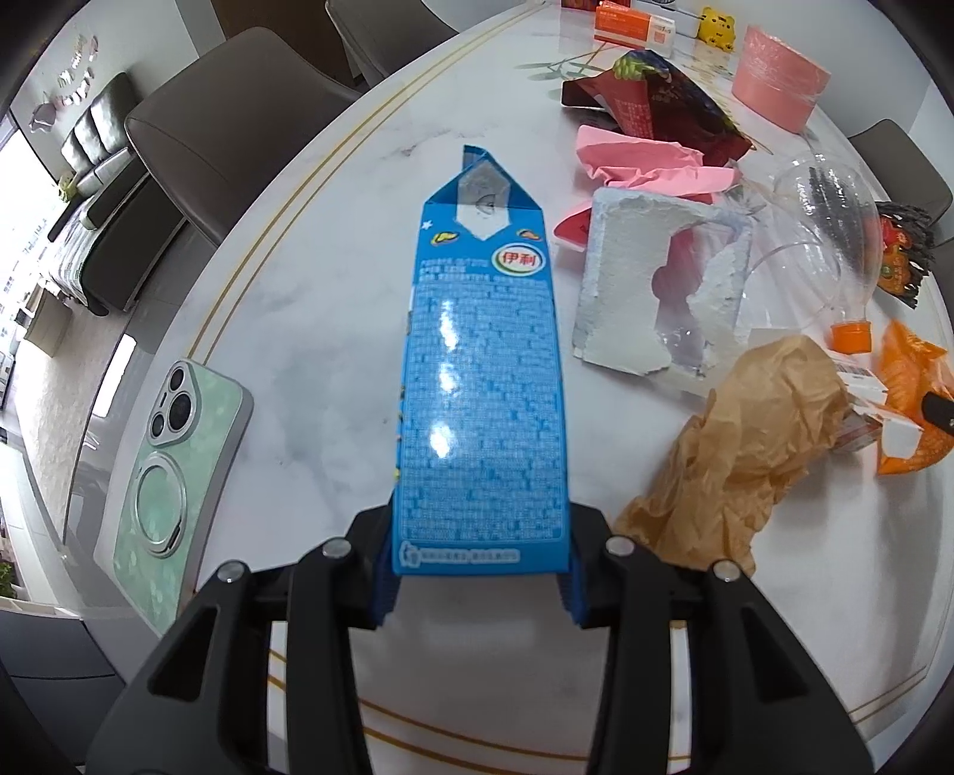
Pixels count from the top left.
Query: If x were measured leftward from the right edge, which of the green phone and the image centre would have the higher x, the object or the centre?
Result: the object
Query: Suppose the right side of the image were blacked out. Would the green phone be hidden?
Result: no
